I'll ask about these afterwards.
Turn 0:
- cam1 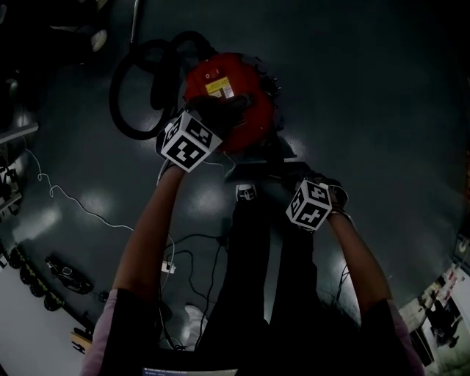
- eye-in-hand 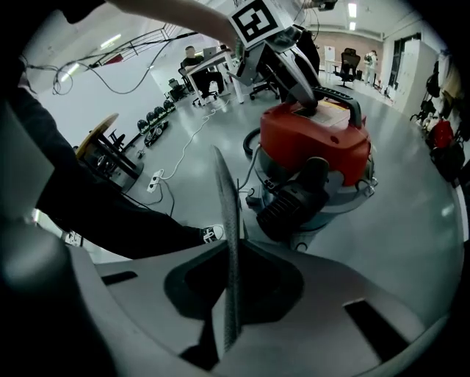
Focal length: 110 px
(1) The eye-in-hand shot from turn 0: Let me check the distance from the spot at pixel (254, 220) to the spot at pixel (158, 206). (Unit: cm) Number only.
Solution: 74.6
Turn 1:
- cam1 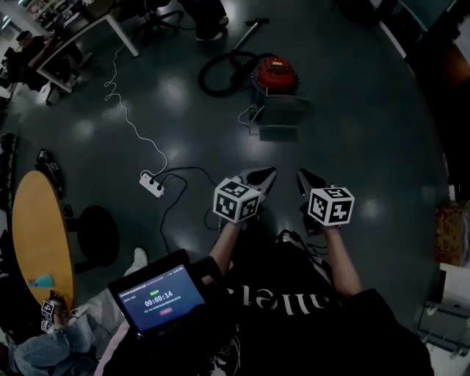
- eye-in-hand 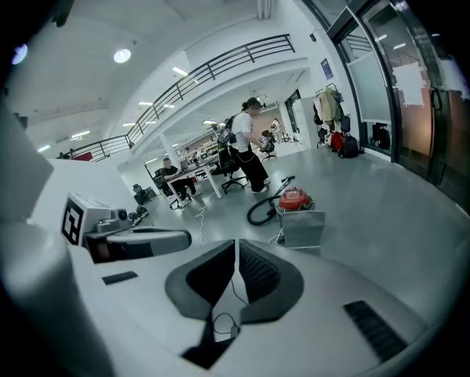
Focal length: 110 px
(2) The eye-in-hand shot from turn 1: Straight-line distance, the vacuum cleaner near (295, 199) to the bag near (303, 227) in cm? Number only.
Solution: 21.3
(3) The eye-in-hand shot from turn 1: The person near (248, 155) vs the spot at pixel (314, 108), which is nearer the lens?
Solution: person near (248, 155)
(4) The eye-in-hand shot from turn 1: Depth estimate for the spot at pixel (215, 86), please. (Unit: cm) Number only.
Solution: 258.3
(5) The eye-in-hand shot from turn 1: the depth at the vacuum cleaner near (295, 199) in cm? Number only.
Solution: 75.9
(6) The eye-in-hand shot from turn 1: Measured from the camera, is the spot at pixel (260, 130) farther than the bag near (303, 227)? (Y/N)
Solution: Y
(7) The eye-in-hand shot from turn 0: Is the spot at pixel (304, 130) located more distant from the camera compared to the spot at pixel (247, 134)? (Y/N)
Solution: N
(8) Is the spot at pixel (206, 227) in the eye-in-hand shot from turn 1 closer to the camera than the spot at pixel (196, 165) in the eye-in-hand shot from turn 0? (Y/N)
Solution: N
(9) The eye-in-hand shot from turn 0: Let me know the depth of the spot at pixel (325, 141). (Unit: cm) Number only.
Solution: 11.1
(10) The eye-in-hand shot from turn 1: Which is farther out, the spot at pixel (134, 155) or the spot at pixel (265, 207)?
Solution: spot at pixel (134, 155)
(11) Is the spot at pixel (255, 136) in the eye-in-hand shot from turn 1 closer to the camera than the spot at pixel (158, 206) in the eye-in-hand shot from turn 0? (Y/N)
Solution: N
